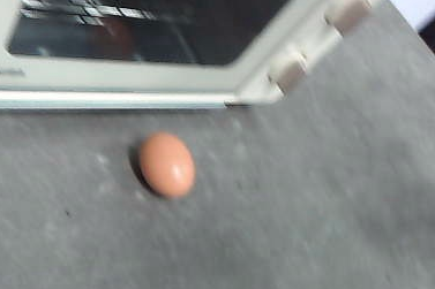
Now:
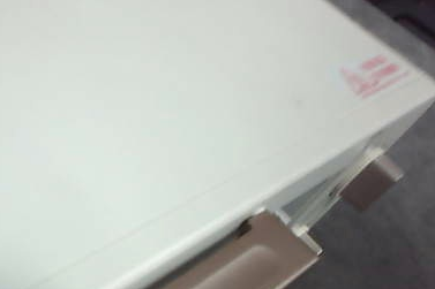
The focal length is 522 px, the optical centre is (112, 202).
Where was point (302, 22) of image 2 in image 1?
out of view
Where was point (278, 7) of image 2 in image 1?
out of view
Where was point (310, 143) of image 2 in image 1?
out of view
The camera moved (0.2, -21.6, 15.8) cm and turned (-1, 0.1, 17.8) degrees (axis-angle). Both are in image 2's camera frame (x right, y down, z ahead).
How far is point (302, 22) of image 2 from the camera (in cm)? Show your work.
In image 1: out of view, so can't triangulate
Estimated depth ≈ 27.3 cm
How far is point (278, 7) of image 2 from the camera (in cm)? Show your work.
In image 1: out of view, so can't triangulate
Estimated depth ≈ 27.8 cm
